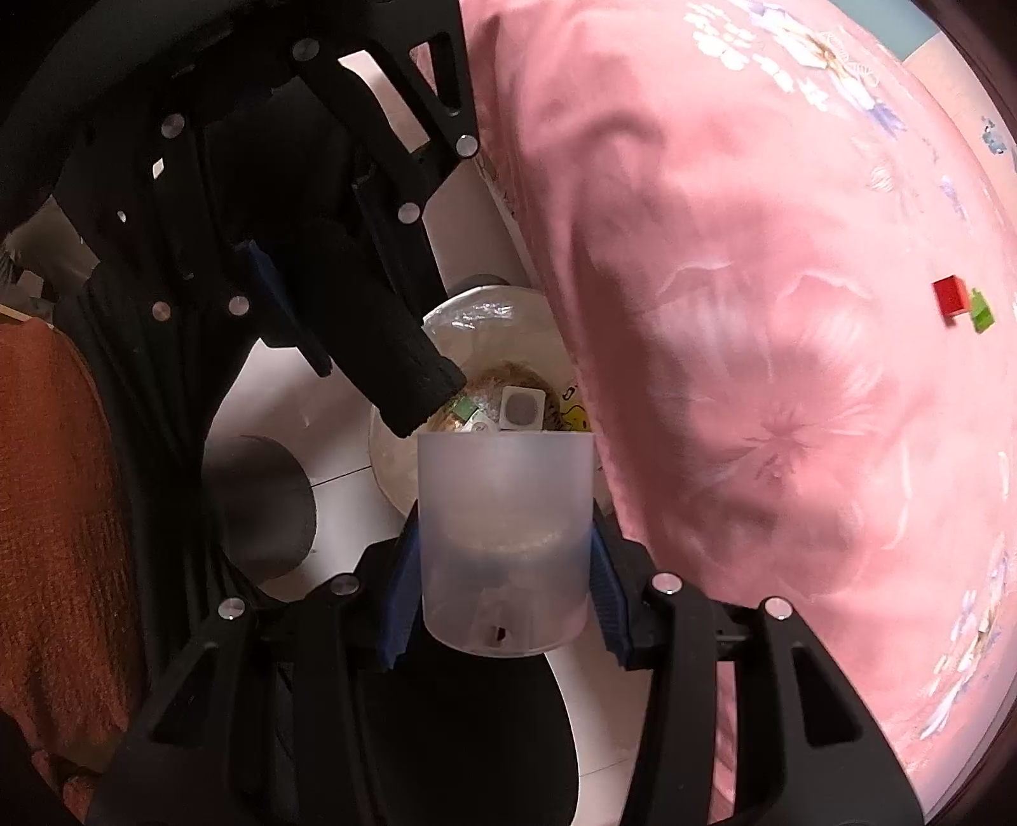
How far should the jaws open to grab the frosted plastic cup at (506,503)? Approx. 4.1cm.
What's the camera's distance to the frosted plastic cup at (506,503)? Approx. 8.3cm.
